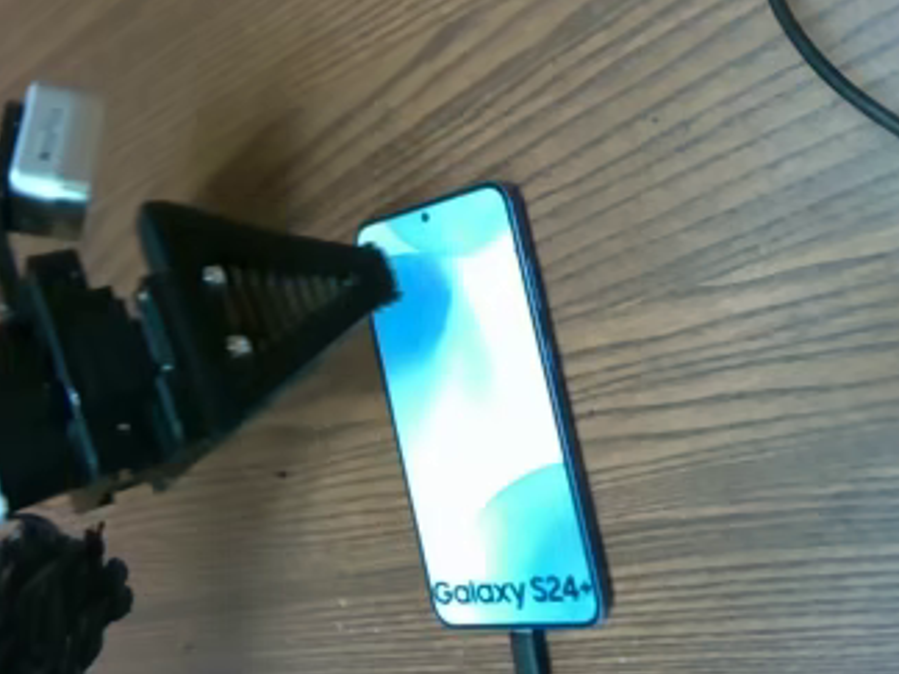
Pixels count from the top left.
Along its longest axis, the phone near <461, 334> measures 15.8cm.
